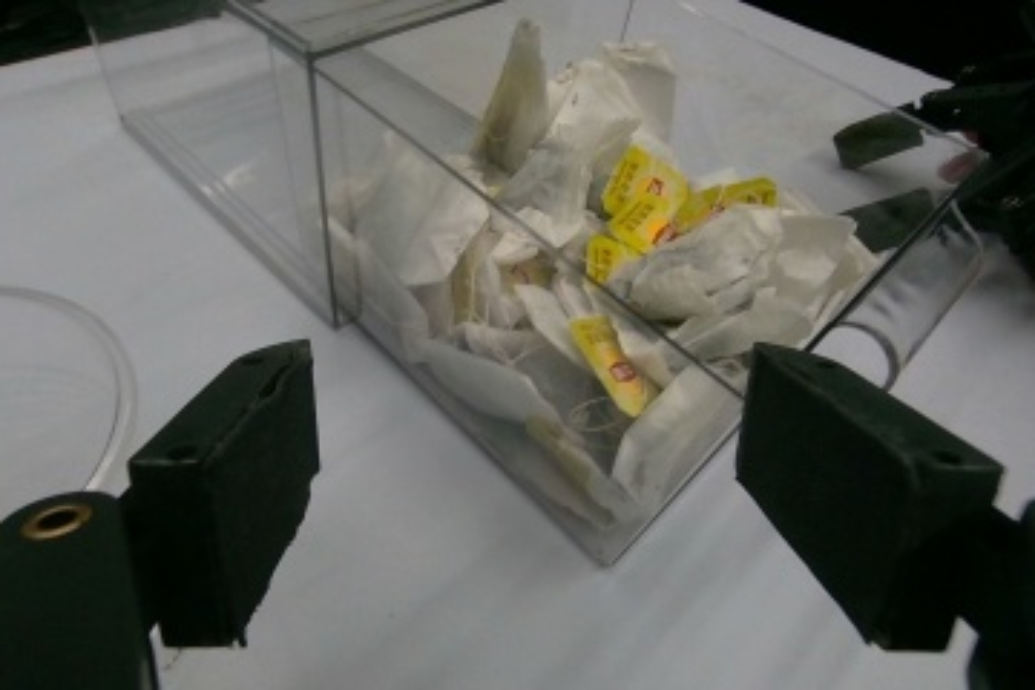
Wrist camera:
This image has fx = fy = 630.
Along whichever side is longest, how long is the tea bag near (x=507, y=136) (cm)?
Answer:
About 4 cm.
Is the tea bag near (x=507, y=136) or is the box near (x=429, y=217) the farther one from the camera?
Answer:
The tea bag.
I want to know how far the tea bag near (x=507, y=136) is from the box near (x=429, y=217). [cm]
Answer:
About 7 cm.
